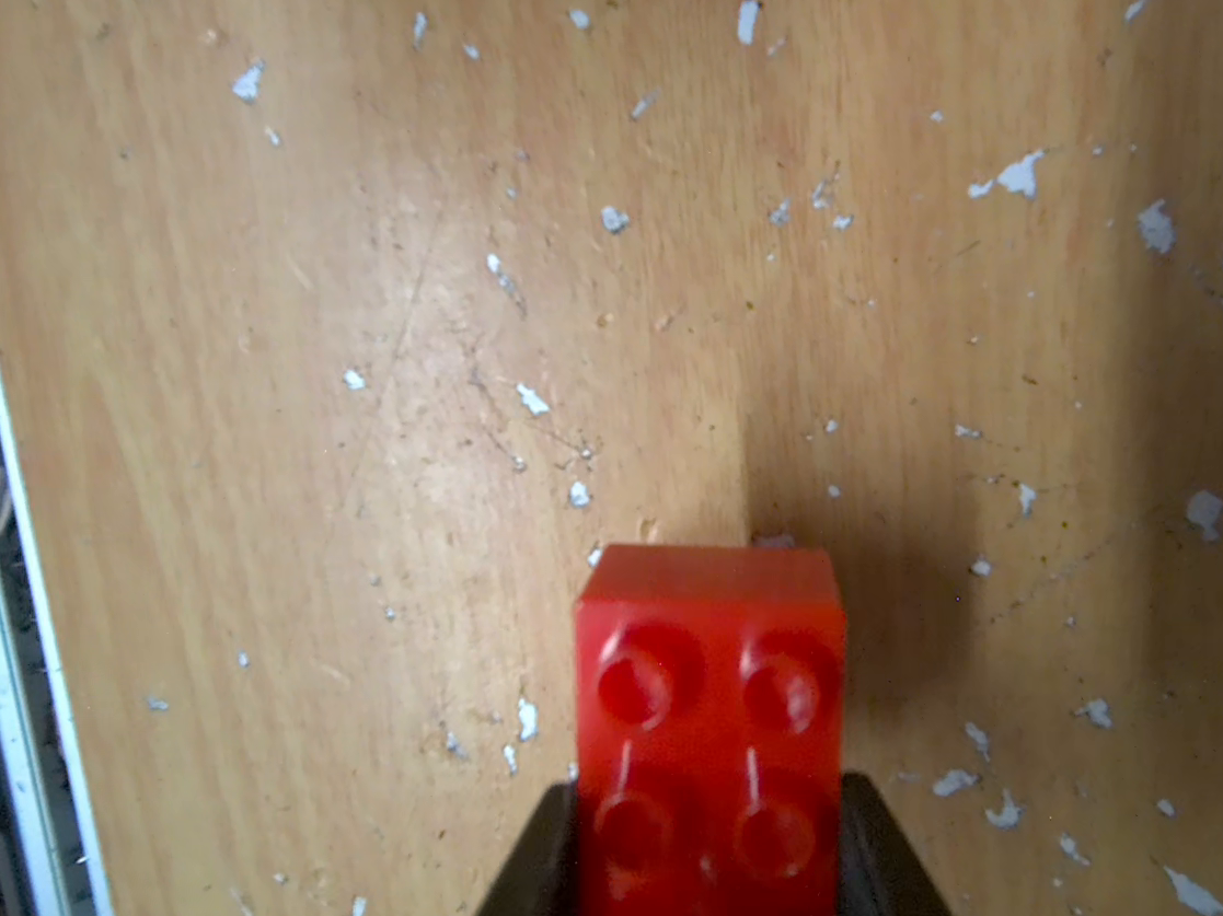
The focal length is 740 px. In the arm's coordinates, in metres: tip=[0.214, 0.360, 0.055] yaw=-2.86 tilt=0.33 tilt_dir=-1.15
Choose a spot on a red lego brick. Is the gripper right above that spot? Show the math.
Red lego brick: at (710, 776)
Spot straight below the gripper: (692, 821)
Gap right in the picture ≈ 0.003 m
Gap up in the picture ≈ 0.015 m
Picture right, in the arm's axes = (cos(yaw), sin(yaw)) = (cos(-2.86), sin(-2.86)) = (-0.961, -0.278)
Picture up, in the arm's axes = (-sin(yaw), cos(yaw)) = (0.278, -0.961)
Move = gap right × picture right + gap up × picture up = 0.003 × (-0.961, -0.278) + 0.015 × (0.278, -0.961) = (0.001, -0.015) m
Target = tip + move = (0.214, 0.360) + (0.001, -0.015) = (0.215, 0.345) m
Length of the move = √(0.001² + (-0.015)²) = 0.015 m
Lined up (within 0.02 m)? 0.015 < 0.02, so yes
